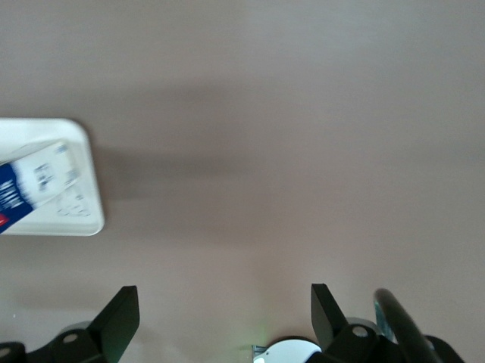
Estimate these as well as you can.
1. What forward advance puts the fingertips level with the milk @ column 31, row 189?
254 mm.
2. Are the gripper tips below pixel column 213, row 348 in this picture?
No.
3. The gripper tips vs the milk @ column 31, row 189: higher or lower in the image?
Lower.
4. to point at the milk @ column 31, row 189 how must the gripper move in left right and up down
Left: 288 mm and up: 21 mm.
